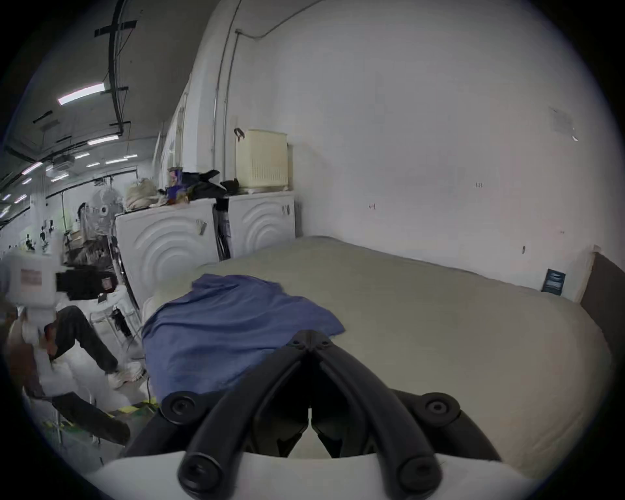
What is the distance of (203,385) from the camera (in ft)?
0.866

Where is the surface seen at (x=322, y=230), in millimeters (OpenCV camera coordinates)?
(80, -159, 1457)

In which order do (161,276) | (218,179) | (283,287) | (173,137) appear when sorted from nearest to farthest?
1. (283,287)
2. (161,276)
3. (218,179)
4. (173,137)

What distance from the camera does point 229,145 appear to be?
164.0 centimetres

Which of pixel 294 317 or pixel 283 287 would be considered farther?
pixel 283 287

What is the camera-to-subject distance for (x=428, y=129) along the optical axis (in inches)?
29.73

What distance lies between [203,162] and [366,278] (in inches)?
71.97

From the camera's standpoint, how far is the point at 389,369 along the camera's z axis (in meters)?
0.320

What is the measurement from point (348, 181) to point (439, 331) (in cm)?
106.7

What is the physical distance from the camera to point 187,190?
95.6 centimetres

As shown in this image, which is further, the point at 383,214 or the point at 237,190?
the point at 237,190

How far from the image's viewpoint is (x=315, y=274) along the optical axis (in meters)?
0.773

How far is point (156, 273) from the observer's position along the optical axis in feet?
2.392

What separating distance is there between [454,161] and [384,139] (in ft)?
1.442

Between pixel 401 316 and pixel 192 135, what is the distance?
233.8cm

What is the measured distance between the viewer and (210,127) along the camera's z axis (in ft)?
4.704

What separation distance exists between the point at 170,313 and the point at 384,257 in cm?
100.3

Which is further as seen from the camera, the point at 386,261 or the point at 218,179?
the point at 218,179

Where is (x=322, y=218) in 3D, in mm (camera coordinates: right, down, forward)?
(77, -246, 1431)

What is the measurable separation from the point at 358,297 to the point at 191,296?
57.7 centimetres

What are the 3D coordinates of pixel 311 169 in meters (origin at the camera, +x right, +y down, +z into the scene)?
(-0.008, -0.646, 1.388)

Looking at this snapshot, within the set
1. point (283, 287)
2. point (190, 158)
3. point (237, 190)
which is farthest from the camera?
point (190, 158)

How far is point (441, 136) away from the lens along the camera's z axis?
0.719m
